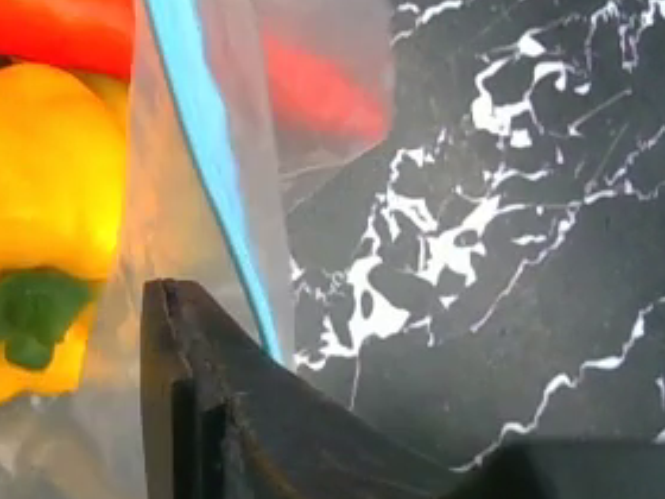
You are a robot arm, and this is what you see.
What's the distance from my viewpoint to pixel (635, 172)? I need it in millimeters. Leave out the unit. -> 397
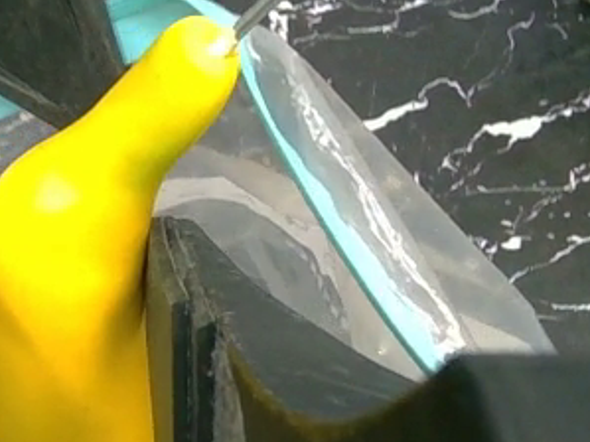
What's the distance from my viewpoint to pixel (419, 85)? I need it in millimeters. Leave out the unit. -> 482
